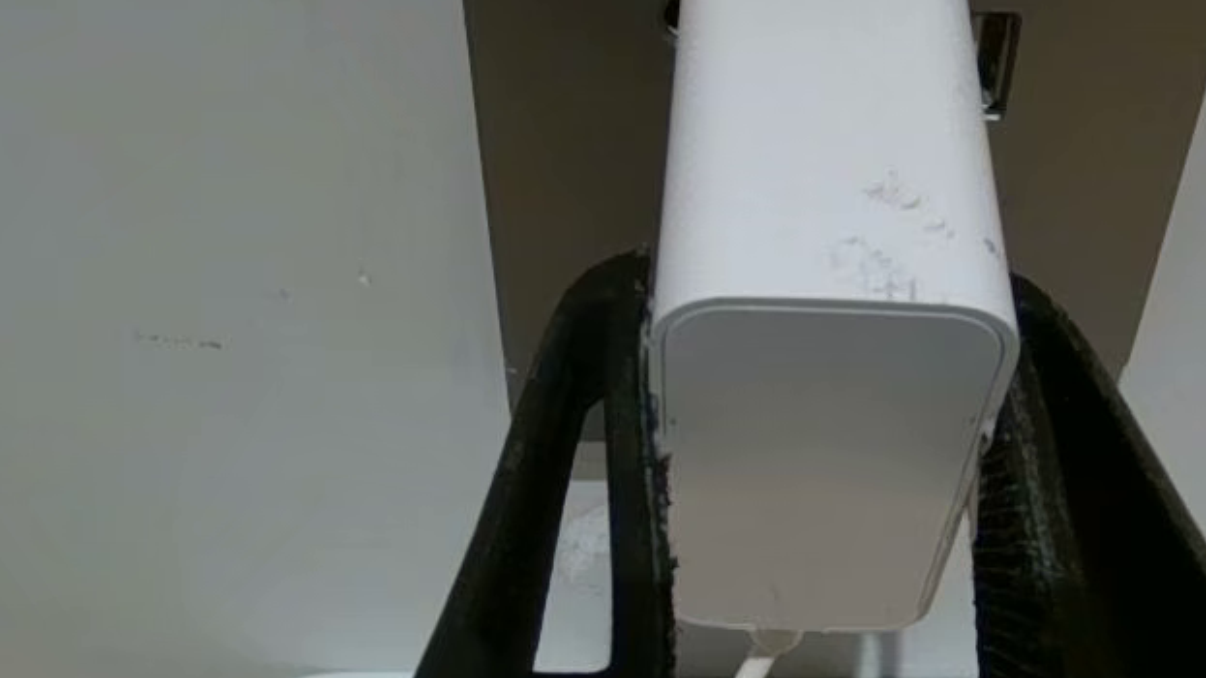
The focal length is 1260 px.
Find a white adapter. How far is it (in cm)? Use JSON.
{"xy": [829, 357], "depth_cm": 10.4}
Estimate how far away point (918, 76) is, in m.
0.117
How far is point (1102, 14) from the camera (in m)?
0.139
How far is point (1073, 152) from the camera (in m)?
0.150
